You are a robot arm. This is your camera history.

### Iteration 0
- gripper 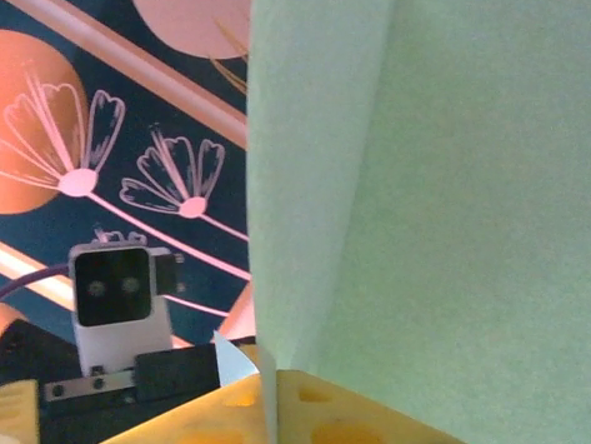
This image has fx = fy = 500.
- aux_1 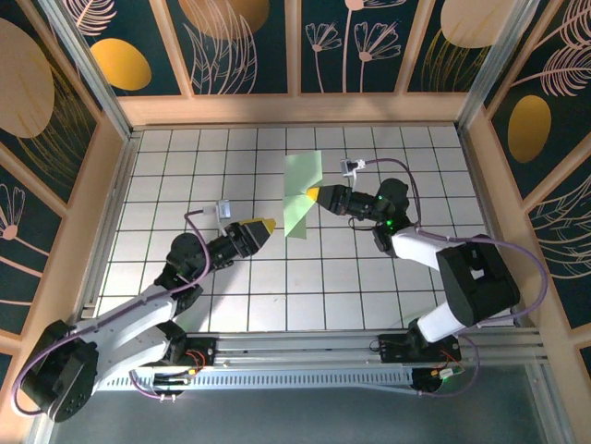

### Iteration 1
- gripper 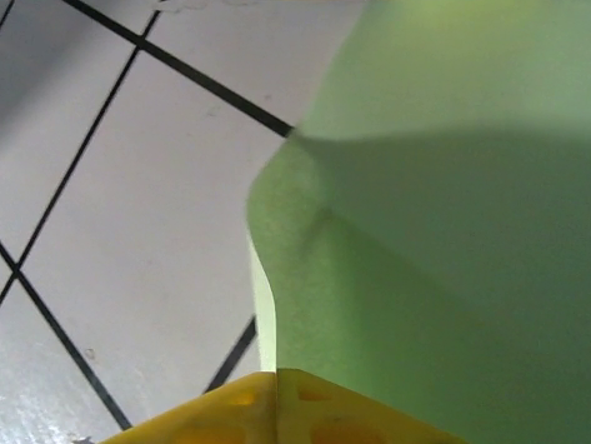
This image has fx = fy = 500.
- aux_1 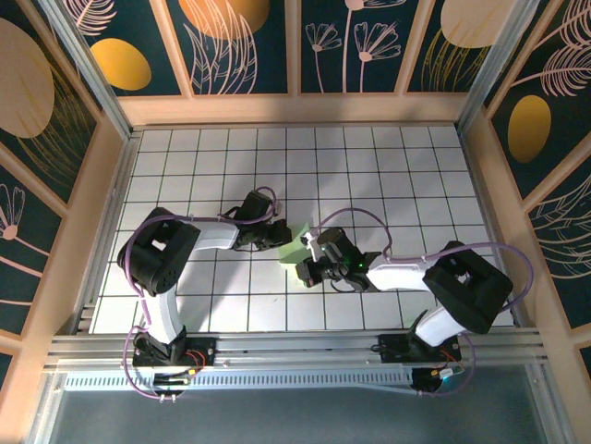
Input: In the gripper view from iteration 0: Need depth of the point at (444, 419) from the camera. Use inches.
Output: Somewhere near 7 inches.
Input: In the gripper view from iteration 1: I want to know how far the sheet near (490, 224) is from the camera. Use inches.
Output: Approximately 4 inches.
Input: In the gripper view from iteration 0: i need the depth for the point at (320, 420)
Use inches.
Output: Its depth is about 3 inches.
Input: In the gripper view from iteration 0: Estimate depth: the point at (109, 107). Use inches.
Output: That's 27 inches.
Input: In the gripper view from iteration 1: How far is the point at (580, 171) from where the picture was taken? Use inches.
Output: Roughly 4 inches from the viewpoint.
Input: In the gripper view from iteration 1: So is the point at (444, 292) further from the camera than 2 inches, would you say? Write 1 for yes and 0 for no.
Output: 1
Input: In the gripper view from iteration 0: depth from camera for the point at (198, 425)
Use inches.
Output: Maybe 3 inches.
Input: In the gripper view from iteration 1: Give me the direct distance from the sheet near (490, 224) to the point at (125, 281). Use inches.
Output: Around 4 inches, point to point.
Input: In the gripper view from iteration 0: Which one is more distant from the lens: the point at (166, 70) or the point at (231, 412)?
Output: It's the point at (166, 70).
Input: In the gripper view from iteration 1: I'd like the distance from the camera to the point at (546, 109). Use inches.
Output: The camera is 4 inches from the point at (546, 109).
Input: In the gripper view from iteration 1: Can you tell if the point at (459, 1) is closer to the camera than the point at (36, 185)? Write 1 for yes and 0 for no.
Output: 1
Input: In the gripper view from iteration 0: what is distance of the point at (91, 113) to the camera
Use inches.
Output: Somewhere near 27 inches.
